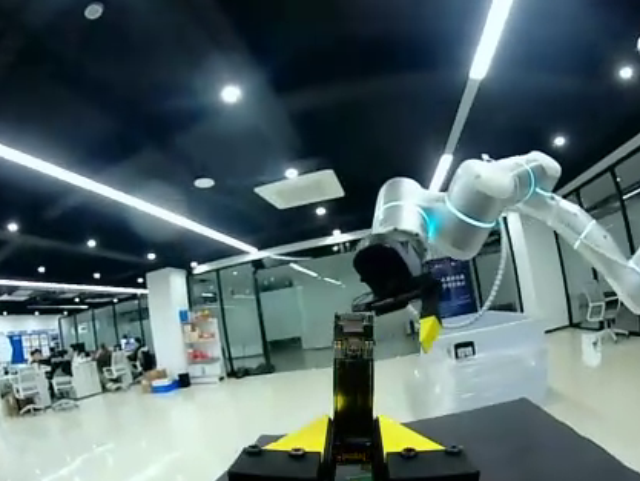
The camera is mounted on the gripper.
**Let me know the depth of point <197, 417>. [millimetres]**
Roughly 3438mm

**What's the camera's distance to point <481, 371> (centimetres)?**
Roughly 207.1cm

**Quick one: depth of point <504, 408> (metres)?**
Roughly 0.596m

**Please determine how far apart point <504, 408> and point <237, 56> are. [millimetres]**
Roughly 2411mm

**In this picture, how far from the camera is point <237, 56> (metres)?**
Roughly 1.960m

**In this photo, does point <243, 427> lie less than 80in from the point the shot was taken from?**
No

